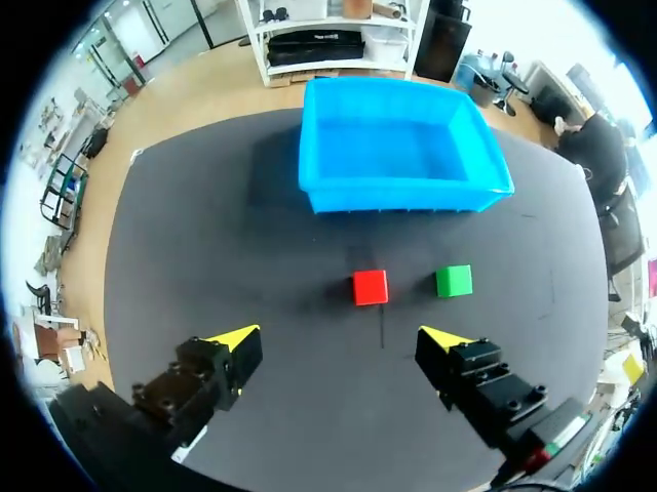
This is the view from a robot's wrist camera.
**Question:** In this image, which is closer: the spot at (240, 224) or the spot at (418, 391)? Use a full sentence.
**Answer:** The nearer to the camera, of the spot at (240, 224) and the spot at (418, 391), is the spot at (418, 391).

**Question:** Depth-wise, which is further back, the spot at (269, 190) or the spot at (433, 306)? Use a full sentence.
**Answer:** Of the two, the spot at (269, 190) and the spot at (433, 306), the farther is the spot at (269, 190).

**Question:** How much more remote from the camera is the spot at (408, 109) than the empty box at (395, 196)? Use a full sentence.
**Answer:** The range offset of the spot at (408, 109) beyond the empty box at (395, 196) is 4.6 cm.

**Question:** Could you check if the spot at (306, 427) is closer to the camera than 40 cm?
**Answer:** yes

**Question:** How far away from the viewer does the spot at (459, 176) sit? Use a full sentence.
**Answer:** From where the picture was taken, the spot at (459, 176) is about 24.8 cm away.

